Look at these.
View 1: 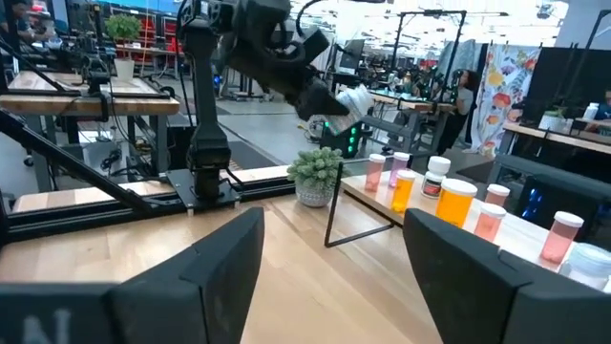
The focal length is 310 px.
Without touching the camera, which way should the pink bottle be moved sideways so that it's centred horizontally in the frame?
left
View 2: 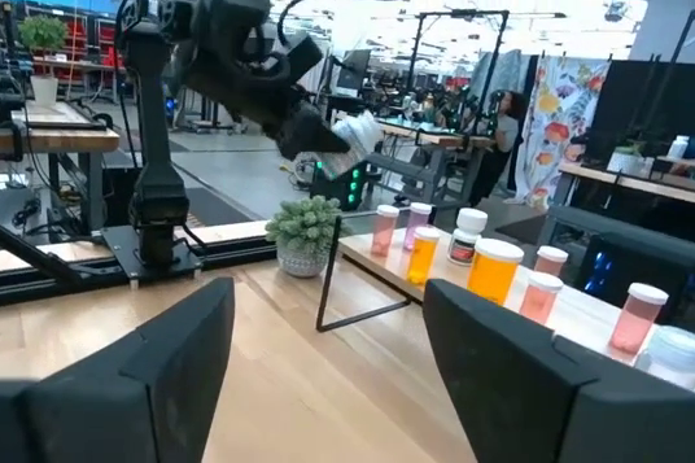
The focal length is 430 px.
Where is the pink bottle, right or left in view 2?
right
